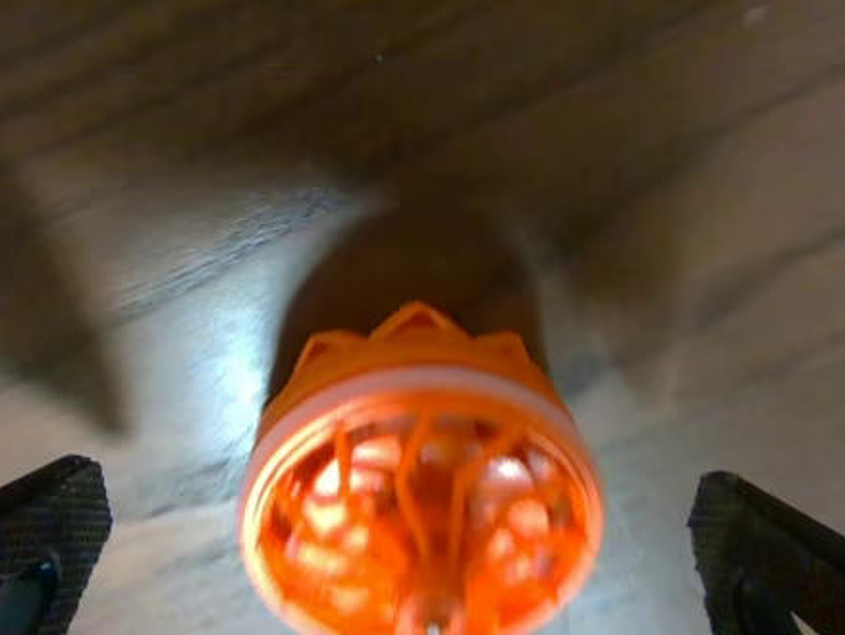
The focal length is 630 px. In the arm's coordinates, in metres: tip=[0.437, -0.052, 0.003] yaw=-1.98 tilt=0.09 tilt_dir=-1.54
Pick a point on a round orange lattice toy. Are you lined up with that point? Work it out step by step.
Round orange lattice toy: pixel (423, 506)
Where the gripper would land: (392, 514)
Gap right in the picture: about 0.003 m
Gap up in the picture: about 0.011 m
Picture right, in the arm's axes = (cos(yaw), sin(yaw)) = (cos(-1.98), sin(-1.98)) = (-0.398, -0.917)
Picture up, in the arm's axes = (-sin(yaw), cos(yaw)) = (0.917, -0.398)
Move = gap right * picture right + gap up * picture up = 0.003 * (-0.398, -0.917) + 0.011 * (0.917, -0.398) = (0.009, -0.007) m
Target = tip + move = (0.437, -0.052) + (0.009, -0.007) = (0.446, -0.059) m
Length of the move = sqrt(0.009^2 + (-0.007)^2) = 0.011 m
Lined up (within 0.02 m)? 0.011 < 0.02, so yes
